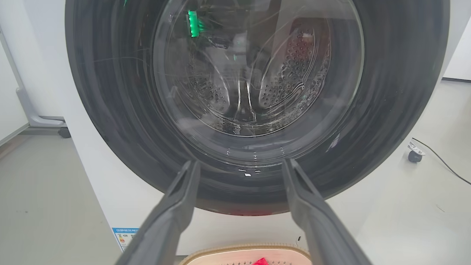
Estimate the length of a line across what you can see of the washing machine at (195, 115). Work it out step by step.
Actual span ~ 50.5 cm
Edge pixels: (64, 115), (420, 115)
Apparent span = 420 - 64 = 356 px
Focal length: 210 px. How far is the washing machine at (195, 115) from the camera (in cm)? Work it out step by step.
Depth = focal length * actual span / apparent span = 210 * 50.5 / 356 = 29.8 cm
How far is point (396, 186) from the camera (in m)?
0.79
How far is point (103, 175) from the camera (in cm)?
35.4
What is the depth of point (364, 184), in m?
0.40
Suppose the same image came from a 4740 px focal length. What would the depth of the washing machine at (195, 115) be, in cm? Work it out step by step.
Depth = focal length * actual span / apparent span = 4740 * 50.5 / 356 = 672.4 cm
